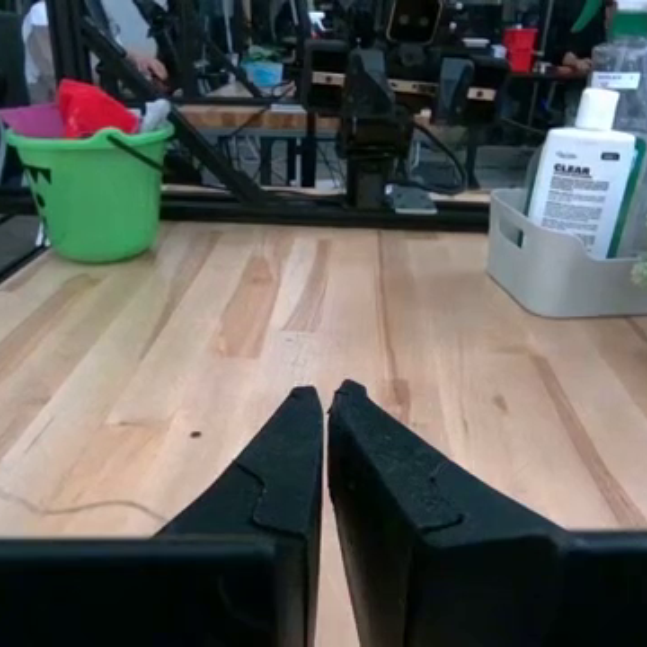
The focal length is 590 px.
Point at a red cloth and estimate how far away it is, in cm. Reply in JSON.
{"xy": [92, 114], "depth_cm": 58.8}
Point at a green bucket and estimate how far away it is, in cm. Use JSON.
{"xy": [96, 177], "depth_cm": 55.6}
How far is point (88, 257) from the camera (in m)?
0.612
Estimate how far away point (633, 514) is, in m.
0.311
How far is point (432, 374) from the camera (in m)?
0.432
